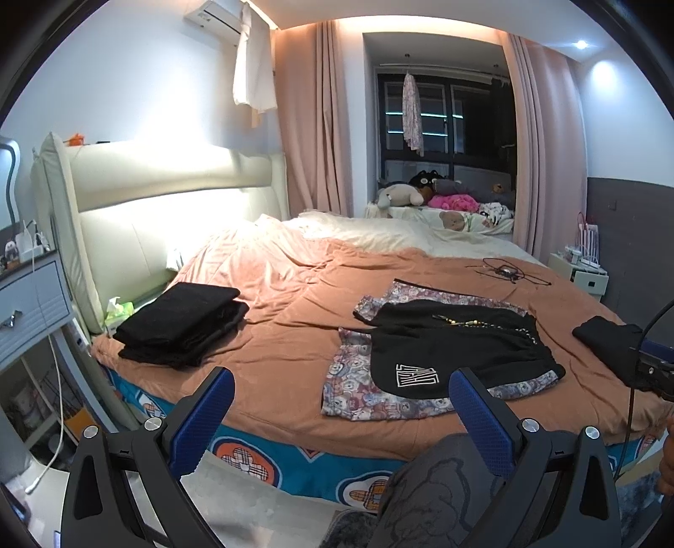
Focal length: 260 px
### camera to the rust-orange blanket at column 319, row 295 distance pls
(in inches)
~31.6 in

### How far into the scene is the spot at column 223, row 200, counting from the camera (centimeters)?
~121.2 cm

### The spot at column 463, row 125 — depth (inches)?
~78.7 in

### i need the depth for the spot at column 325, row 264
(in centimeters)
~103.9 cm

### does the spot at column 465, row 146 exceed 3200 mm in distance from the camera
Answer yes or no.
no

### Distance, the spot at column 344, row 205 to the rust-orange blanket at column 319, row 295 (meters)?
~1.192 m

